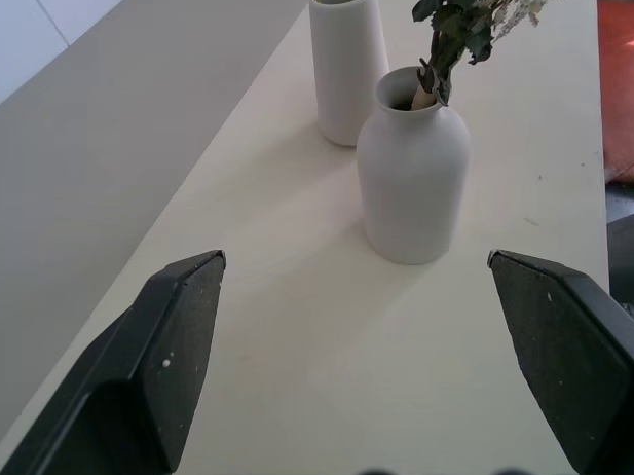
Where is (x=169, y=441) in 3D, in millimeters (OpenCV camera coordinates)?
(-25, 35, 68)

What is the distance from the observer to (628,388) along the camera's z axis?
0.060 m

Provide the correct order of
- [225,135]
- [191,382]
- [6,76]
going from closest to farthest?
[191,382], [225,135], [6,76]

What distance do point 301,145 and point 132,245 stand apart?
0.658 feet

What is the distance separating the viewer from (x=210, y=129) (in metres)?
0.484

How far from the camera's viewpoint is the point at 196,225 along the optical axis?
0.398 metres

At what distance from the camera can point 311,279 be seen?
1.110ft

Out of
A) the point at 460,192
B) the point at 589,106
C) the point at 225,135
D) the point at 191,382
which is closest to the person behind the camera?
the point at 191,382

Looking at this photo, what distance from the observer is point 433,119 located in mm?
242

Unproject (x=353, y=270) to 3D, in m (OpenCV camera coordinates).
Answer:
(0.031, 0.028, 0.336)

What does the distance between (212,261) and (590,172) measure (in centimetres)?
37.3

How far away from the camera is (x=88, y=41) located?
68.1 cm

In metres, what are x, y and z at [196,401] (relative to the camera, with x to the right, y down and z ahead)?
(-0.024, 0.033, 0.082)

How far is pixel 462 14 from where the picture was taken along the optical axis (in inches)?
7.36

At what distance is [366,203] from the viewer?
0.988 feet

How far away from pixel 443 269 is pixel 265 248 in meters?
0.154

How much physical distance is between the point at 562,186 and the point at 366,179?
0.629ft

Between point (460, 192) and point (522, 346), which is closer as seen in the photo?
point (522, 346)

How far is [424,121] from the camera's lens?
24.1 cm

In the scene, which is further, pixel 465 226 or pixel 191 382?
pixel 465 226

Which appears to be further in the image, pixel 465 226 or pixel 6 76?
pixel 6 76

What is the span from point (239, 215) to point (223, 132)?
0.134 meters

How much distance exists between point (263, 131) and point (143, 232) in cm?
17.3
